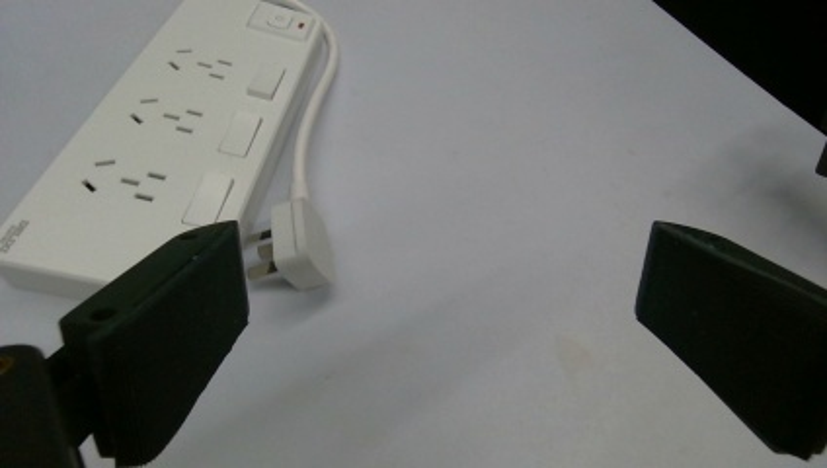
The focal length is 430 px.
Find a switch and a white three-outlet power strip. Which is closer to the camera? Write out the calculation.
Switch: at (238, 135), depth ≈ 21.9 cm
White three-outlet power strip: at (162, 170), depth ≈ 19.9 cm
Comparison: 19.9 < 21.9
Answer: white three-outlet power strip
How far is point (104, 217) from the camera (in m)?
0.181
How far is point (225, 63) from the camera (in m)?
0.245
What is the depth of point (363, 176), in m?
0.250
